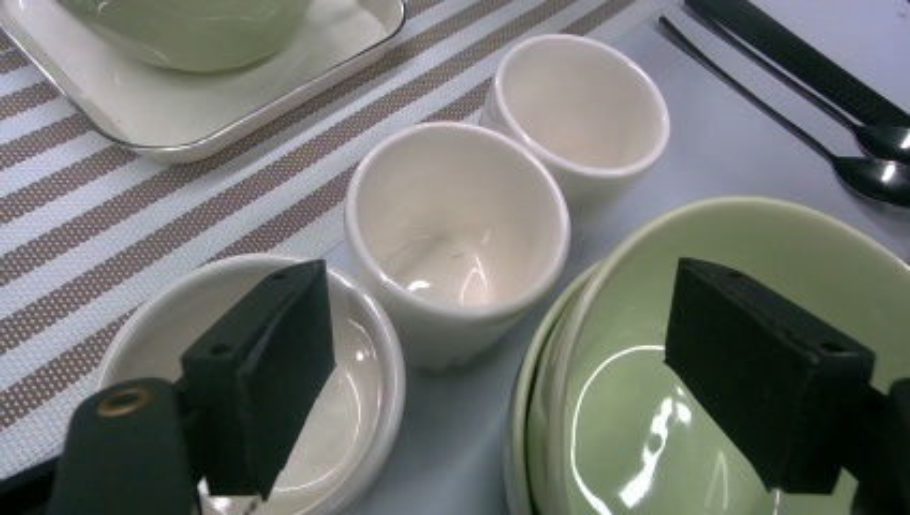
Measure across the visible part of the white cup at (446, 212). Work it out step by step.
True size ≈ 6.3 cm
Opposite edges: (400, 131), (511, 325)
Size in the image = √((511 - 400)² + (325 - 131)²) = 224 px
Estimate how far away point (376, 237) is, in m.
0.155
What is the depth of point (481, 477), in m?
0.162
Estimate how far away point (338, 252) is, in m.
0.189
